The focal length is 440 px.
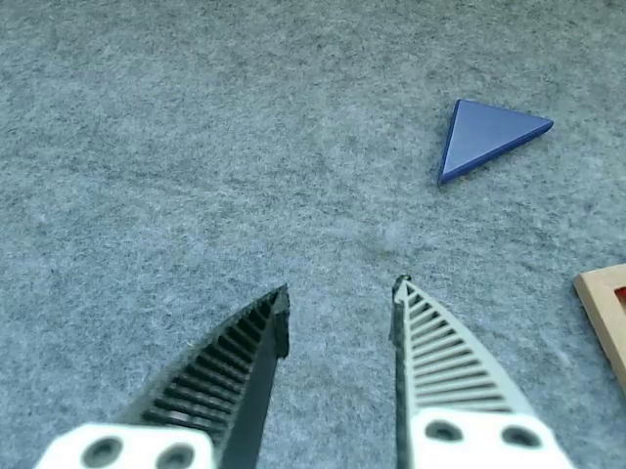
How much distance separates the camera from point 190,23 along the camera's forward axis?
267mm

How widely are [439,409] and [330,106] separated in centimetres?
18.7

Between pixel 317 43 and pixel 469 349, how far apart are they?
212 millimetres

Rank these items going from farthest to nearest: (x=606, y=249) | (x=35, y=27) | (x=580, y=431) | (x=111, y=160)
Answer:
1. (x=35, y=27)
2. (x=111, y=160)
3. (x=606, y=249)
4. (x=580, y=431)

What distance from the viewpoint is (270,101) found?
240 mm

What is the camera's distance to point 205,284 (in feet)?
0.653

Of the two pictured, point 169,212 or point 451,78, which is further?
point 451,78

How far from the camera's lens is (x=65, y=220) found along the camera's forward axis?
215 millimetres

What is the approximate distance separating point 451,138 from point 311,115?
7.3cm

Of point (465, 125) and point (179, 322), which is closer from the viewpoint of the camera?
point (179, 322)

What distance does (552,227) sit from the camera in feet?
0.667

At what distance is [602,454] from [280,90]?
0.721 ft

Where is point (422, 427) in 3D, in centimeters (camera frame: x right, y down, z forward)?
(1.8, 3.2, 7.5)

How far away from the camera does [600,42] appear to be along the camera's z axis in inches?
9.75

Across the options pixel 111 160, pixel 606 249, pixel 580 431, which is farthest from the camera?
pixel 111 160

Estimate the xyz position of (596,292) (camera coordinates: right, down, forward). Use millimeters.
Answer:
(118, 24, 184)

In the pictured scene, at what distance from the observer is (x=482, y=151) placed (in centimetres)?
21.0

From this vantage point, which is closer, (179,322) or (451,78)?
(179,322)

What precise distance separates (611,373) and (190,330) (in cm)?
17.4

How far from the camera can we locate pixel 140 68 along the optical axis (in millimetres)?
254

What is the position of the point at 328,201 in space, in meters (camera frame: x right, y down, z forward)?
(0.008, -0.016, 0.214)

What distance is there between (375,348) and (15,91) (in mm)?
243

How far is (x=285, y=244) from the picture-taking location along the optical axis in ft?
0.674
